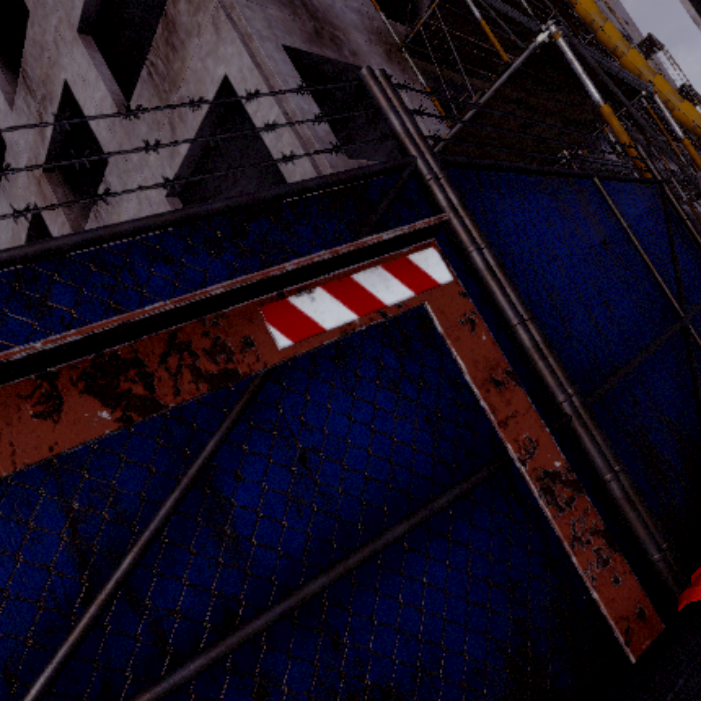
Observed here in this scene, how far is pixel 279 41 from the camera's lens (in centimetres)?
871

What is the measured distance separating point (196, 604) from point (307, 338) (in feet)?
2.40

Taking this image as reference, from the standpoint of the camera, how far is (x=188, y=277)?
1.64 meters

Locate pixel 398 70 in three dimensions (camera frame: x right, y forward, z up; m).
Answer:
(1.01, 11.06, 5.63)

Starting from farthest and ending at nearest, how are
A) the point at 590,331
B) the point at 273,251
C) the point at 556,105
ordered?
the point at 556,105 > the point at 590,331 > the point at 273,251

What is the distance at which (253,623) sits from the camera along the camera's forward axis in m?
1.24

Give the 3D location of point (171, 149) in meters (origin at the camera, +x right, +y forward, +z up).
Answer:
(-3.24, 10.10, 3.65)

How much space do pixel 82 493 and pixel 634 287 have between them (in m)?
3.08

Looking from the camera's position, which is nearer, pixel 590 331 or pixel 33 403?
pixel 33 403

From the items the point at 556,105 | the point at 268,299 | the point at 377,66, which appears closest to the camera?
the point at 268,299

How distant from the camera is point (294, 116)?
8.10 meters

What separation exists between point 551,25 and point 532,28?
847 cm

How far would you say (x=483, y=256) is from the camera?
6.37 feet

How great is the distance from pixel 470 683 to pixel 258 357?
1127mm

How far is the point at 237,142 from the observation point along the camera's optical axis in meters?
11.0

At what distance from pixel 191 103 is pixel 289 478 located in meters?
1.26

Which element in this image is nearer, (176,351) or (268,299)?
(176,351)

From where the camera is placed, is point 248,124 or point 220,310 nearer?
point 220,310

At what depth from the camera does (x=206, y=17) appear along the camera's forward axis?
8698 mm

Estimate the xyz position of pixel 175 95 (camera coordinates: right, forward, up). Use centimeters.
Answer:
(-302, 967, 440)

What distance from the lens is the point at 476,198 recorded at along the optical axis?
2322 millimetres

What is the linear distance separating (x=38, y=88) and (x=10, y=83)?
321cm

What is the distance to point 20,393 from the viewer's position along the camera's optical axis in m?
1.04
